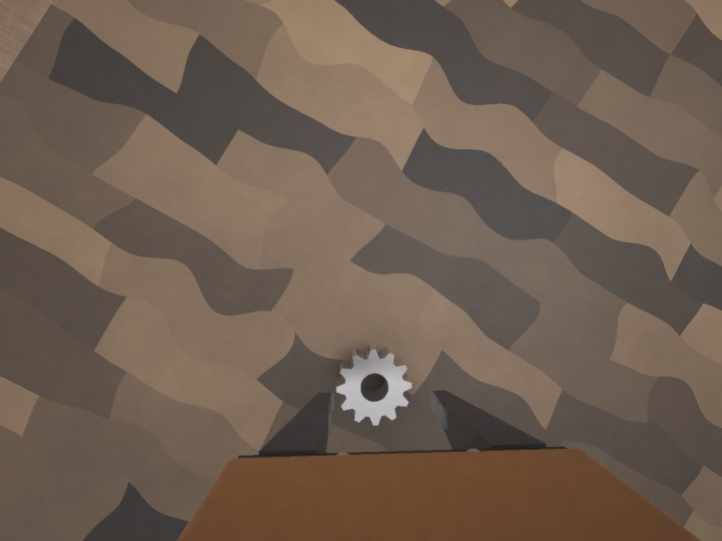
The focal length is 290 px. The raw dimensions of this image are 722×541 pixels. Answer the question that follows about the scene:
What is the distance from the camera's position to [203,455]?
148 mm

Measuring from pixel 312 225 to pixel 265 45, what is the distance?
97mm

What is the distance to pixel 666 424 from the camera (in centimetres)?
16.4

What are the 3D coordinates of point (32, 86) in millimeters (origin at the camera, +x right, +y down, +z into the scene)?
(-163, -91, 143)

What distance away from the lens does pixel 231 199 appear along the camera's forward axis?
0.15 meters

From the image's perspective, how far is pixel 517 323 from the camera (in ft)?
0.52

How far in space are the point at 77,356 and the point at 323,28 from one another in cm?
21.0

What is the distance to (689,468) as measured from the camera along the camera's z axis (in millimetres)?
165

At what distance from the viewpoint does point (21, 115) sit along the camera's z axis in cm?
14.2

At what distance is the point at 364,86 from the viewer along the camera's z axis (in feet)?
0.50

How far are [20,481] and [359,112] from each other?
253mm

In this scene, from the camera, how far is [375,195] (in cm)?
15.3

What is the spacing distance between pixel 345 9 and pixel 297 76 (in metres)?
0.04

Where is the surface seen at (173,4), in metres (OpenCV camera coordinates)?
(-0.096, -0.136, 0.147)
